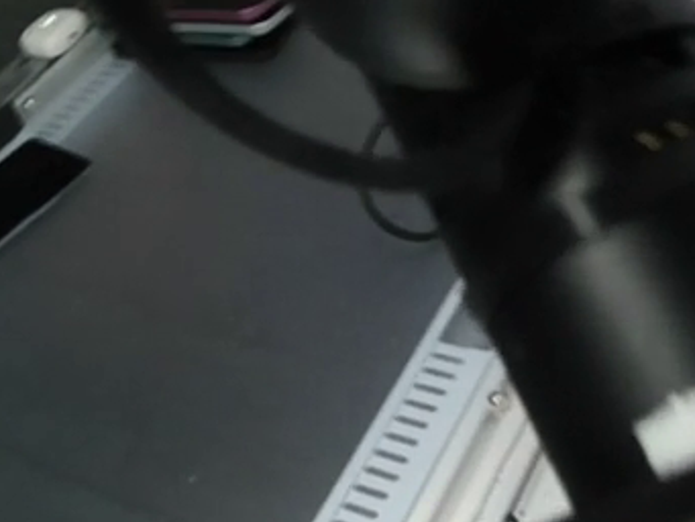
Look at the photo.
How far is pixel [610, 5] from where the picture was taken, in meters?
0.129 m, roughly.
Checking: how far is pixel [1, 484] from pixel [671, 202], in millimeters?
I'd say 462 mm.
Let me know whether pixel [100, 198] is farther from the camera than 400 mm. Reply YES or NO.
YES
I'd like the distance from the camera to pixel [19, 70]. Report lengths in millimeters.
About 837 mm from the camera.
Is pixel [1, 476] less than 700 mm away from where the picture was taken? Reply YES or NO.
YES
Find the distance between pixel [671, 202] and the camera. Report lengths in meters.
I'd say 0.139 m.
